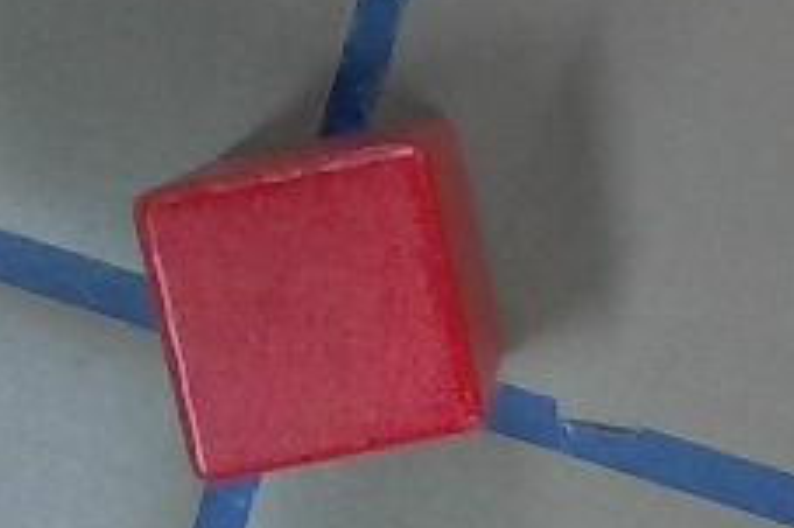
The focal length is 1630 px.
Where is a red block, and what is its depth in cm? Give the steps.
Position in the image: (316, 274)
Endpoints: (290, 151), (354, 452)
Size in the image = sqrt((354 - 290)^2 + (452 - 151)^2) = 308 px
Physical size ≈ 5.0 cm
Distance = focal length * physical size / size in the image = 1630 * 5.0 / 308 = 26.5 cm
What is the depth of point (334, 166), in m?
0.261
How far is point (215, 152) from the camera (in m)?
0.311
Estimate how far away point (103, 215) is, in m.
0.314
